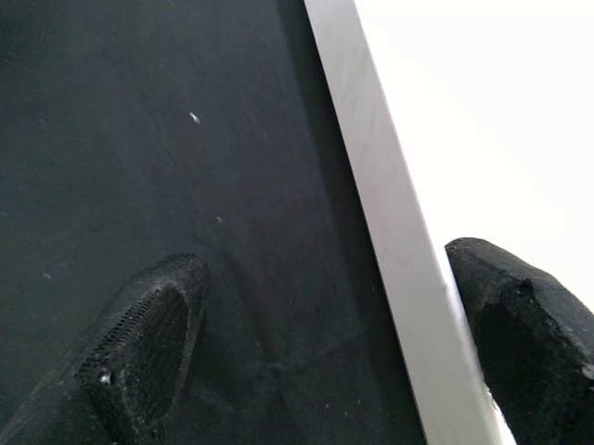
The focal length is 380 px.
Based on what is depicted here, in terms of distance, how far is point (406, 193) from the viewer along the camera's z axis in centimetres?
8.8

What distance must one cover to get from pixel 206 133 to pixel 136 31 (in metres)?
0.044

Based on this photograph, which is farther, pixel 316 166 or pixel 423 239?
pixel 316 166

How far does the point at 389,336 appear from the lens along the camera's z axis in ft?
0.394

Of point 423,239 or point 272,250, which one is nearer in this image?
point 423,239

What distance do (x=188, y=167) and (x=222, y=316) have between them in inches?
1.93

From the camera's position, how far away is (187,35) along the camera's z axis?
132 millimetres

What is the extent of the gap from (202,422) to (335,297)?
5.3 centimetres

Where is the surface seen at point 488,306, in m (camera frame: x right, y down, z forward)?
(0.038, 0.018, 0.075)

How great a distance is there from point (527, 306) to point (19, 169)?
140 millimetres

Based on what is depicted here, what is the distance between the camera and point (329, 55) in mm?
115

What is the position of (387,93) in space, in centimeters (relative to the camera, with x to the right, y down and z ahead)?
(2.2, -3.0, 9.1)

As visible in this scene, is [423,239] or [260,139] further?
[260,139]

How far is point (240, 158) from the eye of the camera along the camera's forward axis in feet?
0.414

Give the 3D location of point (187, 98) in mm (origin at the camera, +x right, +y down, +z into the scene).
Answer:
(-38, -41, 128)

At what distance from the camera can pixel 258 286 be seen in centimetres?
11.7

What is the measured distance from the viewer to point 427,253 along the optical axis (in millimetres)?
85

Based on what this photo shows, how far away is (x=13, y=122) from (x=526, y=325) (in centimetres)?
14.8

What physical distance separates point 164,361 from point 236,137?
0.254 ft

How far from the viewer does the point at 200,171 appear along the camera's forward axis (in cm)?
12.3

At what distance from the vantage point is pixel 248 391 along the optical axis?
0.363ft
